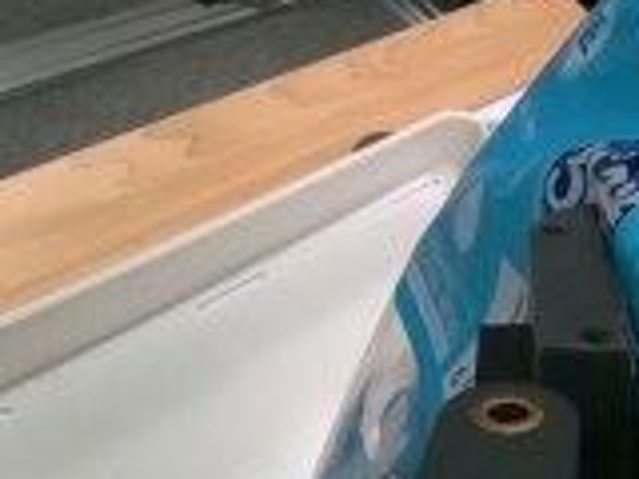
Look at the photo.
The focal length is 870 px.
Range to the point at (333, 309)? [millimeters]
I'd estimate 403 mm.

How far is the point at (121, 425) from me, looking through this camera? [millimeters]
About 353 mm.

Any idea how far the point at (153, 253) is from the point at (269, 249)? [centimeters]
I'd say 6.7 cm.

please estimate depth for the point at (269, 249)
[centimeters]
Close to 41.2 cm.

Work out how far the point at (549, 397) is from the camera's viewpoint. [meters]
It's about 0.072 m away.

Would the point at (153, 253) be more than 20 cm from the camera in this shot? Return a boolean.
true

